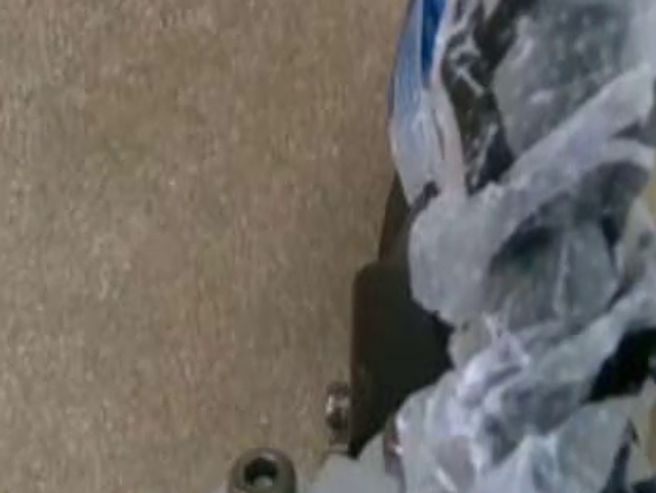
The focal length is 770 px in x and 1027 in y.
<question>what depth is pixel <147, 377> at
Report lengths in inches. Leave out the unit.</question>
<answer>13.7</answer>
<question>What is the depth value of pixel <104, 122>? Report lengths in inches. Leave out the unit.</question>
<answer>14.1</answer>
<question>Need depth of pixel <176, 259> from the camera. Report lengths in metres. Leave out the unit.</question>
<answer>0.355</answer>
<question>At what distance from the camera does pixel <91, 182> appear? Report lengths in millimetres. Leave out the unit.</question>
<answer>353</answer>
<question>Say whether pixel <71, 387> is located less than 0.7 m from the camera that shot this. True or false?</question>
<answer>true</answer>
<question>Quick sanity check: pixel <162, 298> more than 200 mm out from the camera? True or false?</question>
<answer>true</answer>
